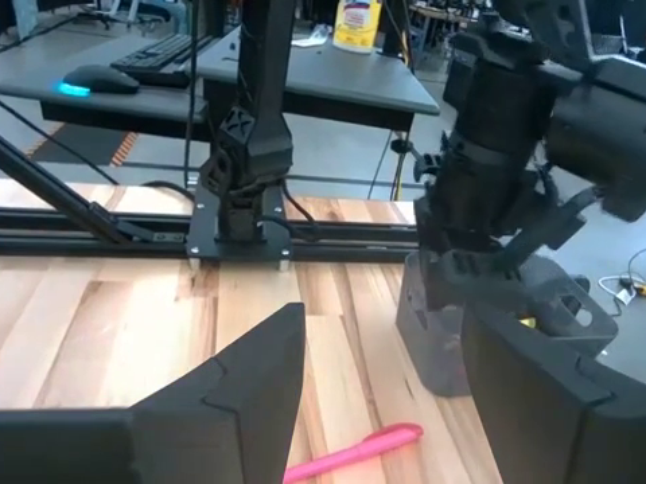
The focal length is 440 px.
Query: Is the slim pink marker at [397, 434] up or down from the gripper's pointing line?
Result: down
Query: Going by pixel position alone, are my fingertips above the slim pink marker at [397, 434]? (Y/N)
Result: Y
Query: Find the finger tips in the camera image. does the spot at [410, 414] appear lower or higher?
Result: lower
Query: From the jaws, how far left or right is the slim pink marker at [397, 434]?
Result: 34 millimetres to the right
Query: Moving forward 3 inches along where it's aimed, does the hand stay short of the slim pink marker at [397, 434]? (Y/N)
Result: Y
